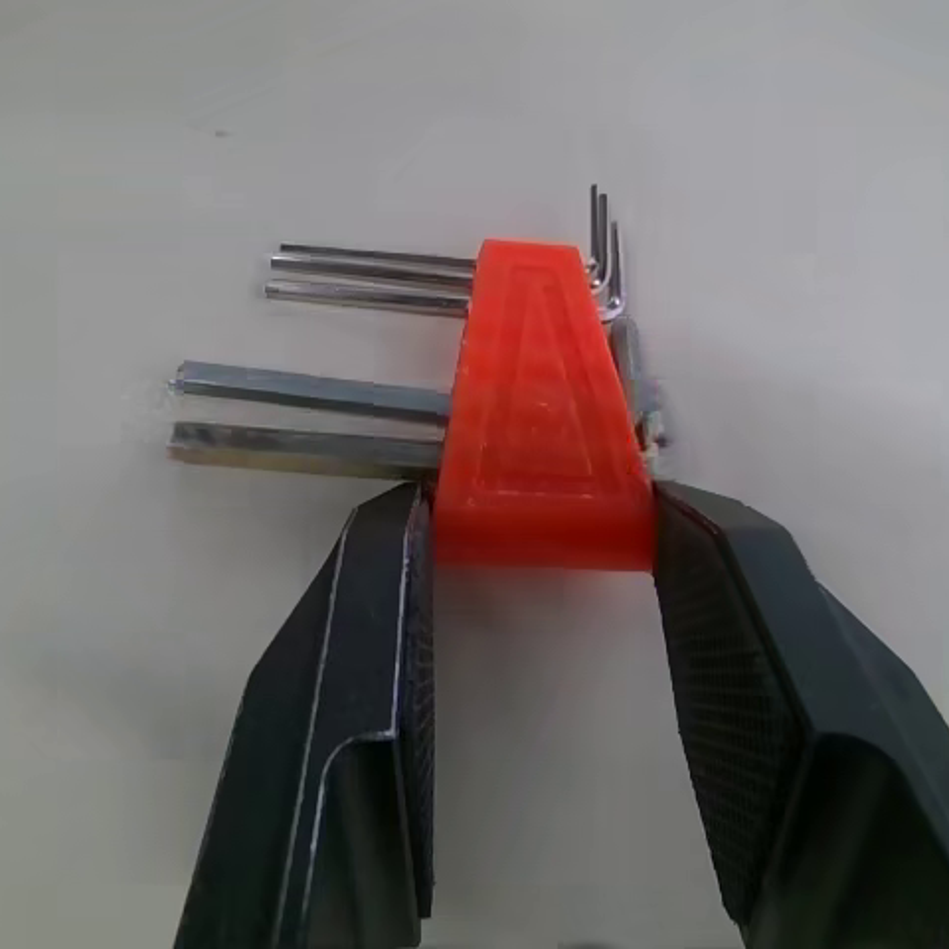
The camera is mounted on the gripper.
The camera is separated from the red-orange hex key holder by 9.8 cm.
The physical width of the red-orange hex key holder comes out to 2.2 cm.
